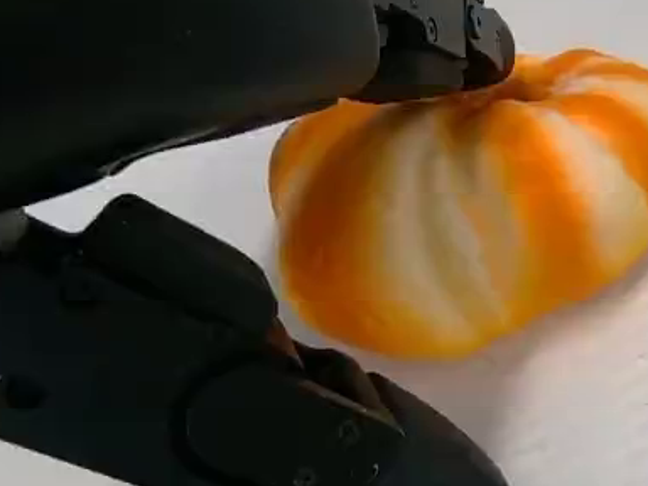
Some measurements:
- If I'm looking through this camera, how far away is the spot at pixel (103, 345)?
- 82 millimetres
- Camera distance of the spot at pixel (388, 311)?
- 147 millimetres
- What distance separates the orange-and-white striped bread seen at (498, 220) from the spot at pixel (550, 439)?
- 51 millimetres
- Need to know the nearer one: the spot at pixel (550, 439) or the spot at pixel (205, 14).
- the spot at pixel (205, 14)
- What's the camera's distance to the orange-and-white striped bread seen at (498, 220)?
- 137 millimetres
